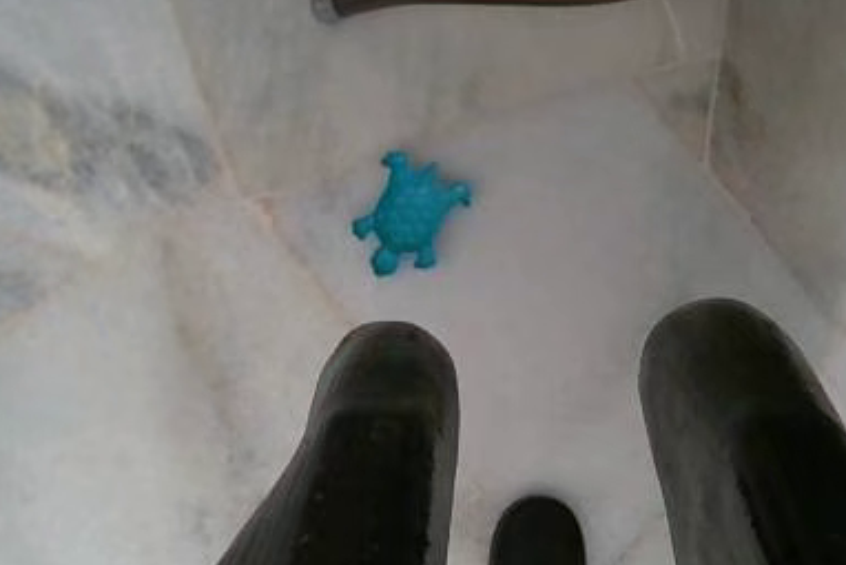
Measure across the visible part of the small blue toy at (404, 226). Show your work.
True span ≈ 9.1 cm
Edge pixels: (381, 275), (434, 165)
Span in the image = √((434 - 381)² + (275 - 165)²) = 122 px
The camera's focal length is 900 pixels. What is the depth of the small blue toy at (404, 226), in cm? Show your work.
Distance from the camera = focal length × true span / span in the image = 900 × 9.1 / 122 = 67.1 cm
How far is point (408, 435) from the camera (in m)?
0.080
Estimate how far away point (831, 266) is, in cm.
69.9
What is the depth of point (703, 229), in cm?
69.4
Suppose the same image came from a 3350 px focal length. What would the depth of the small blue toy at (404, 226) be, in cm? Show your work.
Distance from the camera = focal length × true span / span in the image = 3350 × 9.1 / 122 = 249.9 cm
